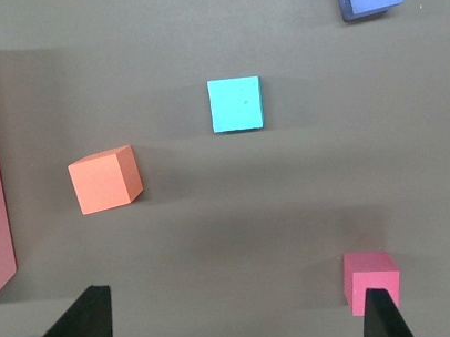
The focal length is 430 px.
If a person looks straight into the lens, is the orange block located at (106, 181) on their right side relative to the free block located at (366, 269)?
[a] yes [b] no
[a]
If a vertical line is drawn on the image halfway between the free block located at (366, 269) and the orange block located at (106, 181), is the orange block located at (106, 181) to its right or left?
[a] right [b] left
[b]
If this photo were flipped upside down, would the free block located at (366, 269) appear below the orange block located at (106, 181)?
[a] yes [b] no
[b]
